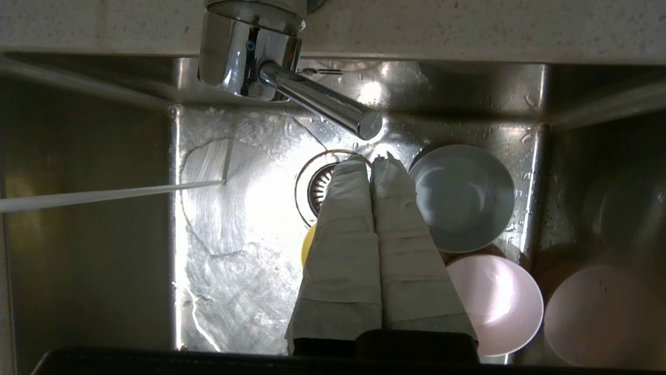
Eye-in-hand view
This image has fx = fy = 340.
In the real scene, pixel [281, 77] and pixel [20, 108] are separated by 27.3 cm, point to point.
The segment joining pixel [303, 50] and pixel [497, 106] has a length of 20.9 cm.
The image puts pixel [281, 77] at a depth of 14.5 cm.
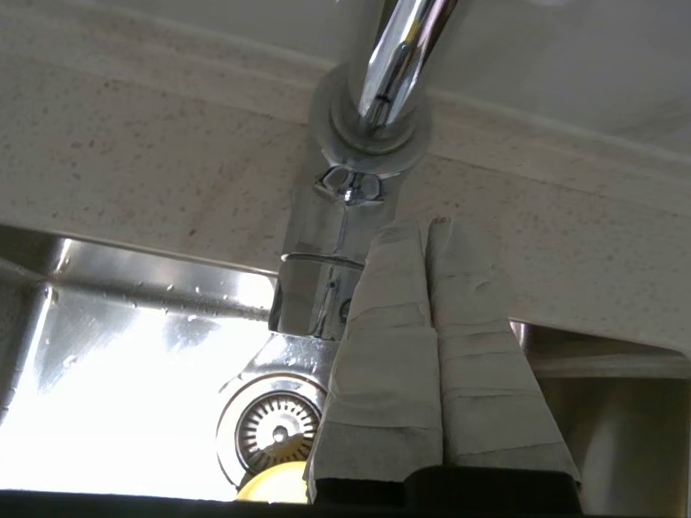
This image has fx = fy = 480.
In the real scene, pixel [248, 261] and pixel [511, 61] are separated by 15.5 cm, point to point.
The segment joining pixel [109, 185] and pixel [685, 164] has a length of 30.1 cm.
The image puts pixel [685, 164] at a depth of 25.7 cm.
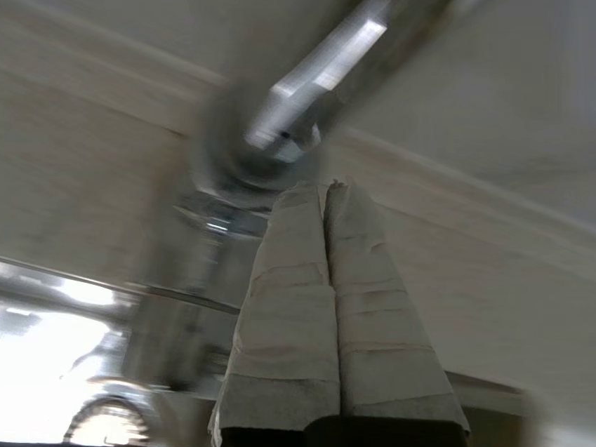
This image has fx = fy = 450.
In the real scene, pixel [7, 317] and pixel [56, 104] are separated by 24.8 cm, point to point.
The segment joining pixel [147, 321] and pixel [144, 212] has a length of 7.2 cm.
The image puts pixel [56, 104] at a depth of 20.3 cm.
